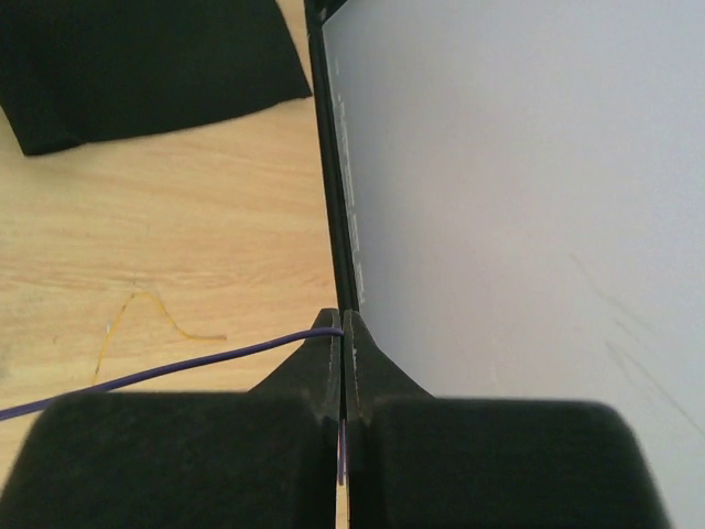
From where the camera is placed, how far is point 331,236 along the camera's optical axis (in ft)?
1.687

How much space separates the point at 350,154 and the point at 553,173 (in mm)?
287

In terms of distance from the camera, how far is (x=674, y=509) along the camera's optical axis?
316 millimetres

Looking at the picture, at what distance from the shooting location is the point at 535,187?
0.396 m

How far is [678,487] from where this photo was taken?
31.5 centimetres

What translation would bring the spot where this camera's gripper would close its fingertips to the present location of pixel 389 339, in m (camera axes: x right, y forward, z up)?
(0.041, 0.385, -0.074)

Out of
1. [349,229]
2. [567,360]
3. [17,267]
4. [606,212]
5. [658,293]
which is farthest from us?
[349,229]

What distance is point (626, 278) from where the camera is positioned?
34.1 centimetres

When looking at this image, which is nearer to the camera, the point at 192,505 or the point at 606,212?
the point at 192,505

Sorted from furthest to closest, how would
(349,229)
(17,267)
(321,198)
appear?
1. (349,229)
2. (321,198)
3. (17,267)

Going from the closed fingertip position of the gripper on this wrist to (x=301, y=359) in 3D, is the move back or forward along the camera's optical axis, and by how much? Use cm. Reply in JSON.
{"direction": "back", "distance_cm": 5.4}

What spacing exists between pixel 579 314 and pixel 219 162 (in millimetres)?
367

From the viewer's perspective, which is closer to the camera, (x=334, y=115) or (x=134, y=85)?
(x=134, y=85)

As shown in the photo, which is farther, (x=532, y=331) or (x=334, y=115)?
(x=334, y=115)

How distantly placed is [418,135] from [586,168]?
19.9 cm

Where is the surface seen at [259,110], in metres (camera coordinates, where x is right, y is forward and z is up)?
(-0.111, 0.466, 0.171)

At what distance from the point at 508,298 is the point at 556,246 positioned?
0.222ft

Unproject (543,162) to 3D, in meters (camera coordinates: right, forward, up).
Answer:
(0.167, 0.390, 0.095)

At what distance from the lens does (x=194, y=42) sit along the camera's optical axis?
1.314 ft

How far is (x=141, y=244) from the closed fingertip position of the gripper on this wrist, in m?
0.285

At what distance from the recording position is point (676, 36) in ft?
1.035

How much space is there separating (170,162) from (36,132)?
0.360 feet

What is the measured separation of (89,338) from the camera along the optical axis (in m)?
0.325

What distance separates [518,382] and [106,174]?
0.415 metres

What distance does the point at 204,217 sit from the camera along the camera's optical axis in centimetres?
40.6

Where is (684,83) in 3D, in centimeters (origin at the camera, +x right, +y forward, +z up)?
(23.8, 31.2, 13.5)

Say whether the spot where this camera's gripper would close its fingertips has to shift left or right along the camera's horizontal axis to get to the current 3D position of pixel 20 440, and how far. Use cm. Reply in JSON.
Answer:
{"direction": "left", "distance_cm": 1.8}
